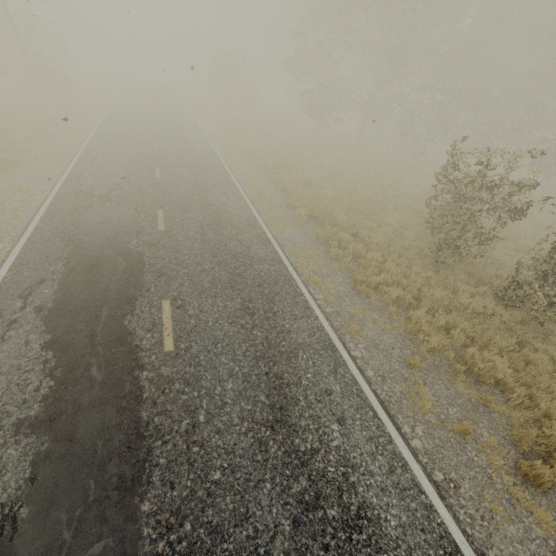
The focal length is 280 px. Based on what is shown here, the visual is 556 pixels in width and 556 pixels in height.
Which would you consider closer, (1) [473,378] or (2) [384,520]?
(2) [384,520]

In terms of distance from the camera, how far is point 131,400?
183 inches

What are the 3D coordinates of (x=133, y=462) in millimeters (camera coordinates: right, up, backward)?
(-2064, -2634, -3967)

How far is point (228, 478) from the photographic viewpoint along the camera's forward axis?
3980 mm

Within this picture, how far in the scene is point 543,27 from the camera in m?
17.1

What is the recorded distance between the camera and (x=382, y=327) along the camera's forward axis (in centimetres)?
727

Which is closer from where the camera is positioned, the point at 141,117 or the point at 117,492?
the point at 117,492

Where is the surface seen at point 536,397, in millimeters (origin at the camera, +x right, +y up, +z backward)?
(5643, -2608, -6070)

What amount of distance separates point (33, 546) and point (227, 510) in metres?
2.20

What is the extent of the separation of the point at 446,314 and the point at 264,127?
82.1 feet

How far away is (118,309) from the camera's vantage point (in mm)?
6176

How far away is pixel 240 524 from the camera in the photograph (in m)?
3.61

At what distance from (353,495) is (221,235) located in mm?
7681

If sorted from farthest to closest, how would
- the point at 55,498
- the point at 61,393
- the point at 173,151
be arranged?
the point at 173,151, the point at 61,393, the point at 55,498

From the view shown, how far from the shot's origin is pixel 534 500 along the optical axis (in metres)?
4.57

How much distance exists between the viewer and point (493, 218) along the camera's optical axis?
27.5ft

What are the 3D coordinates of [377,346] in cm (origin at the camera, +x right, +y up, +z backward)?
(243, -167, -679)

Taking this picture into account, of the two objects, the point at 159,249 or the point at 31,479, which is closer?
the point at 31,479

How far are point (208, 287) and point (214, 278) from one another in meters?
0.43

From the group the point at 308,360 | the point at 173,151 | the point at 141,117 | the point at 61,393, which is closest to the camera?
the point at 61,393

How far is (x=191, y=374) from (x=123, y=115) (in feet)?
81.6

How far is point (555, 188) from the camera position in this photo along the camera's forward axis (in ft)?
78.3
